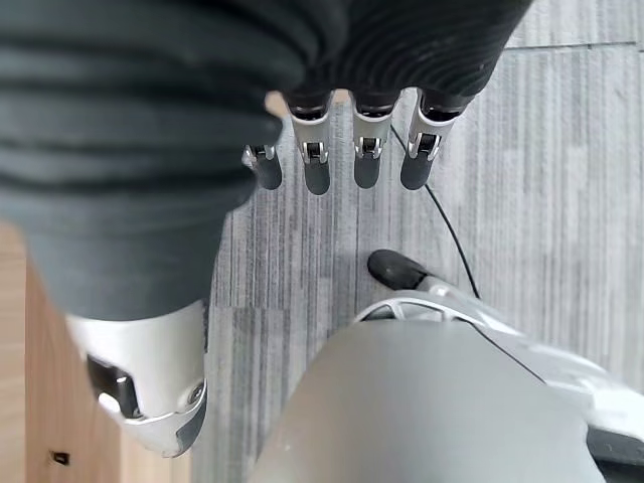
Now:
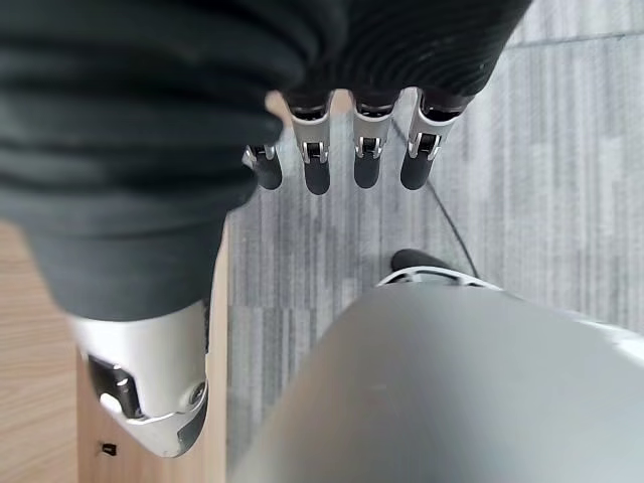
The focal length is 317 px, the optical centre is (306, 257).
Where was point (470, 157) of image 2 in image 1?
[445, 160]
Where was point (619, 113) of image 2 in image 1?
[585, 123]
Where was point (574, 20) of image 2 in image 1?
[546, 28]
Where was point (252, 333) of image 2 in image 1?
[221, 334]
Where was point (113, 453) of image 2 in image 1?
[65, 462]
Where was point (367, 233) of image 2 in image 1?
[343, 233]
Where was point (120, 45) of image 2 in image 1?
on the gripper
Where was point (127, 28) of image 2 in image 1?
on the gripper
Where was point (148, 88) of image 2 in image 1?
on the gripper
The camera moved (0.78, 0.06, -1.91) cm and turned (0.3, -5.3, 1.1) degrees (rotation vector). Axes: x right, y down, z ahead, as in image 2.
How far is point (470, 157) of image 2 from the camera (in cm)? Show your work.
In image 1: (445, 160)
Lens distortion: small
Without the rotation = (445, 160) rotated by (-0.3, 5.3, -1.1) degrees = (479, 154)
Disparity in x = 479 − 470 = 9 px, too small to triangulate
Depth ≈ 57.6 cm
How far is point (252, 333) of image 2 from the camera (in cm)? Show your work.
In image 1: (221, 334)
Lens distortion: small
Without the rotation = (221, 334) rotated by (-0.3, 5.3, -1.1) degrees = (253, 336)
Disparity in y = 336 − 333 = 3 px, too small to triangulate
Depth ≈ 68.5 cm
